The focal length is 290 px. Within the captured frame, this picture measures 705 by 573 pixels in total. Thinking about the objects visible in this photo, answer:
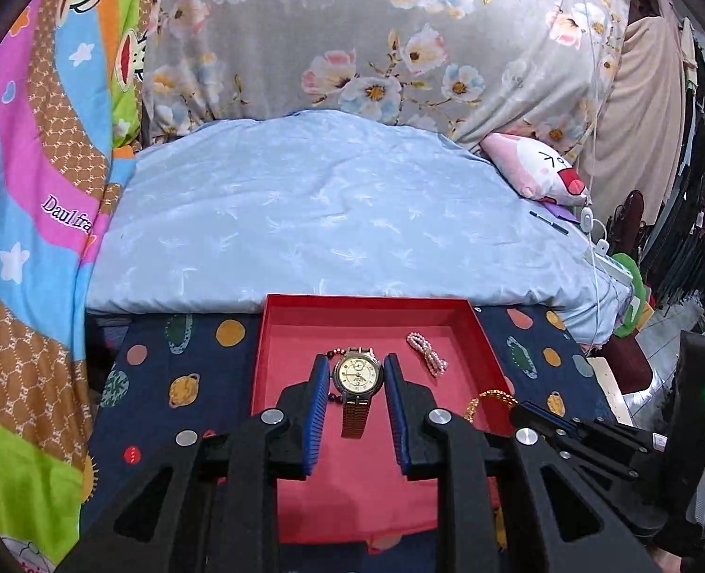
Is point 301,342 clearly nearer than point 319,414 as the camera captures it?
No

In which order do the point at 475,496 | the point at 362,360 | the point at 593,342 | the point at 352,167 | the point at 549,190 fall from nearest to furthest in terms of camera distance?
the point at 475,496 < the point at 362,360 < the point at 593,342 < the point at 352,167 < the point at 549,190

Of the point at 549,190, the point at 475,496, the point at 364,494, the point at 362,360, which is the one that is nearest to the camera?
the point at 475,496

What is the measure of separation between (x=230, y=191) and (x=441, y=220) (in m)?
0.41

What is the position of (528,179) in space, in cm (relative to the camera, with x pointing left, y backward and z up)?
(-57.1, -76.7, 34.8)

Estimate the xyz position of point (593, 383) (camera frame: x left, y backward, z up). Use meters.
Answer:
(-0.376, -0.314, -0.151)

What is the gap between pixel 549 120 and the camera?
81.1 cm

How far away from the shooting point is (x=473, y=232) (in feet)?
1.70

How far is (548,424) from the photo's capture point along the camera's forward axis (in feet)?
0.47

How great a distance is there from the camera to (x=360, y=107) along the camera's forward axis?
88.7 centimetres

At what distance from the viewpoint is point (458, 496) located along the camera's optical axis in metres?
0.05

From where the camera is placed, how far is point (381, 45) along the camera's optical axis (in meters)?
0.69

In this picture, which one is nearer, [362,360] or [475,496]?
[475,496]

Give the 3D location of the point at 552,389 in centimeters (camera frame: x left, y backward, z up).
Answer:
(-26.9, -30.3, -13.9)

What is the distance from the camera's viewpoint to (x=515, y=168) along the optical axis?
2.649 ft

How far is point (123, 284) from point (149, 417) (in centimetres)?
17.5

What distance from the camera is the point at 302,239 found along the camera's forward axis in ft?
1.33

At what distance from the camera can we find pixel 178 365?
0.27 m

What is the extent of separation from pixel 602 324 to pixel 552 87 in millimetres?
887

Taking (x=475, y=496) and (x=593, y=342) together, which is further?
(x=593, y=342)

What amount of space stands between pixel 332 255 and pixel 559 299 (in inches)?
16.11

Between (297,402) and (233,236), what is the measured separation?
1.150ft
